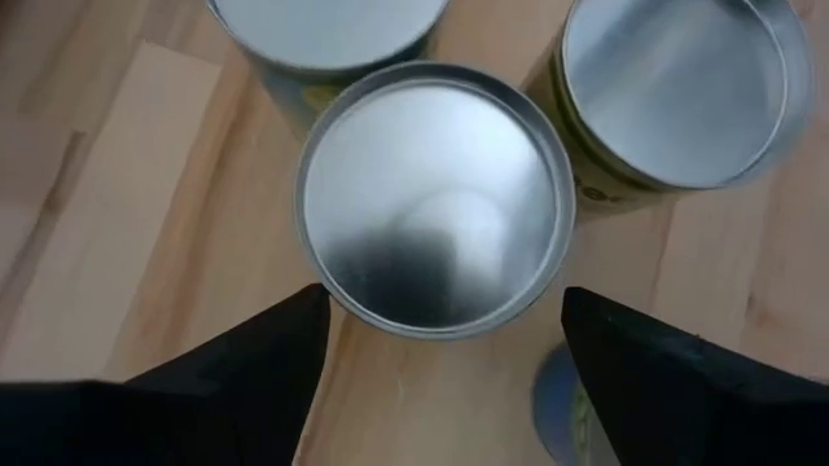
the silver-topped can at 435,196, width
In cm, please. Something like 7 centimeters.
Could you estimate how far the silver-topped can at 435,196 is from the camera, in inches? Somewhere near 4 inches.
